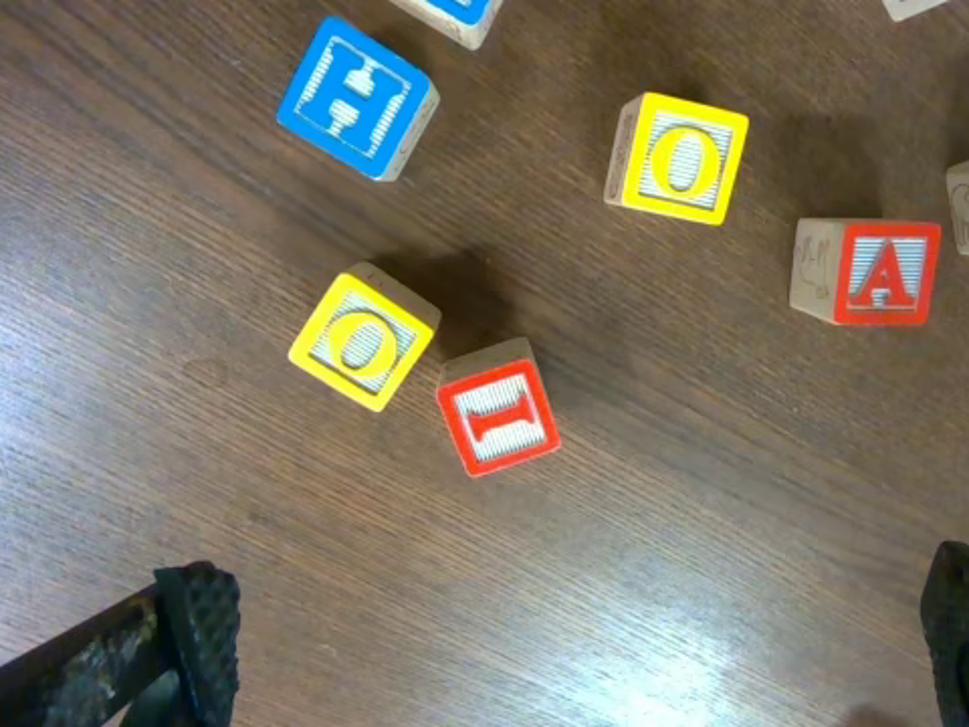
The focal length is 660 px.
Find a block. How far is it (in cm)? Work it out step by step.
Pixel: (677, 142)
Edges: (662, 214), (688, 101)
Span in pixels = √((688 - 662)² + (214 - 101)²) = 116 px
Actual span ≈ 3.0 cm
Distance = focal length · actual span / span in pixels = 660 · 3.0 / 116 = 17.1 cm
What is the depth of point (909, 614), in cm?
26.0
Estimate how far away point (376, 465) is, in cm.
22.4
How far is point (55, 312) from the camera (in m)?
0.201
